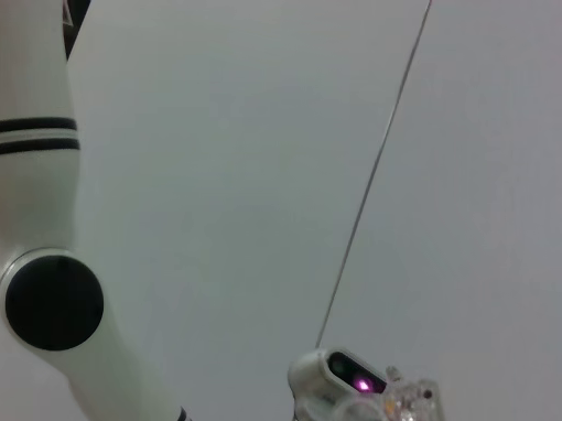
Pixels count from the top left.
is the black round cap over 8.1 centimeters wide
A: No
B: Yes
A
